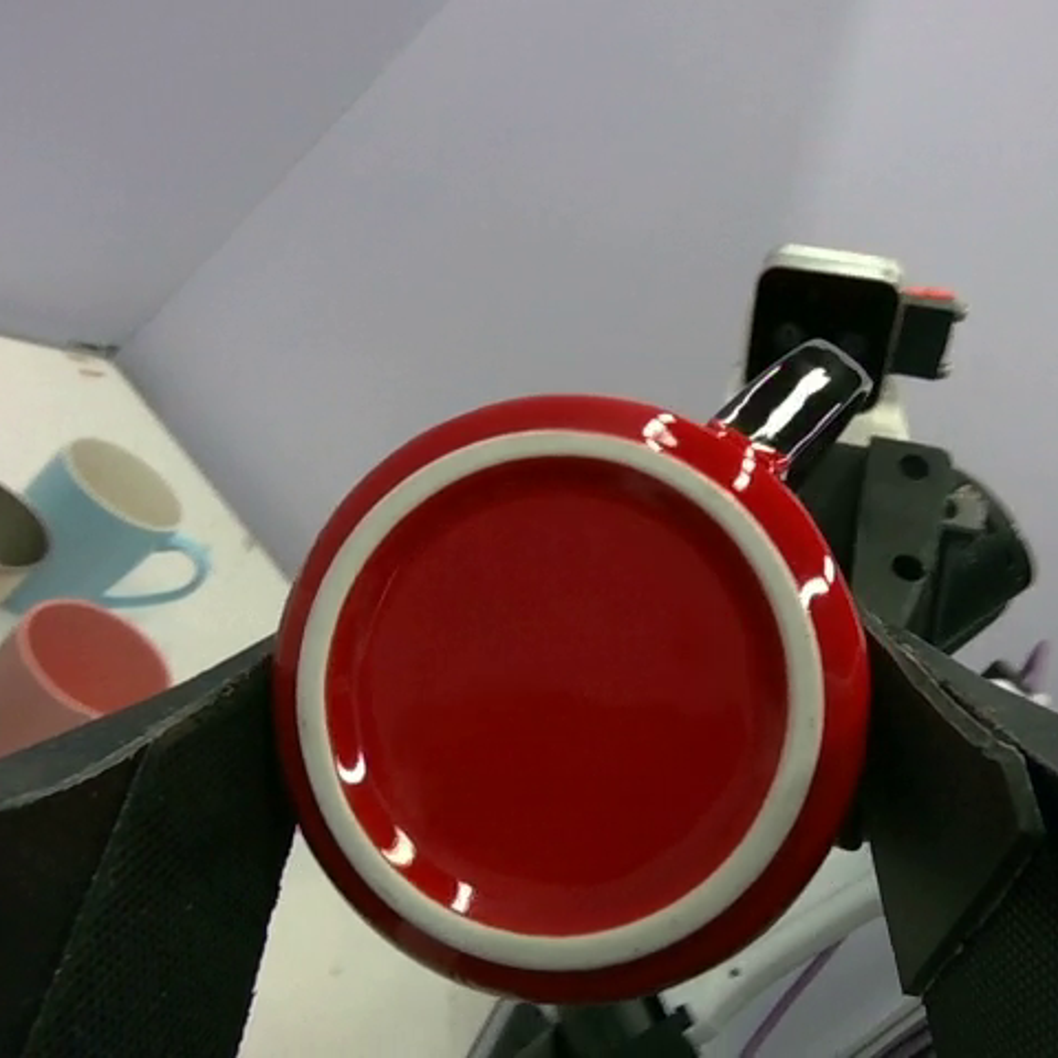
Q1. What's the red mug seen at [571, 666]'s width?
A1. about 7.8 cm

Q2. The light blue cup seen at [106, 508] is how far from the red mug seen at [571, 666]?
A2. about 50.9 cm

